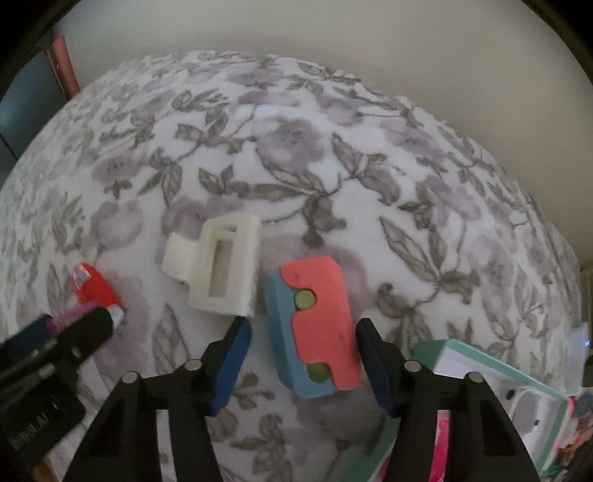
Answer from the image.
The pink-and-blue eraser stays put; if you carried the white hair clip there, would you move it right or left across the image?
Right.
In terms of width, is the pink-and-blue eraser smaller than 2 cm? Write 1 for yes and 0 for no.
0
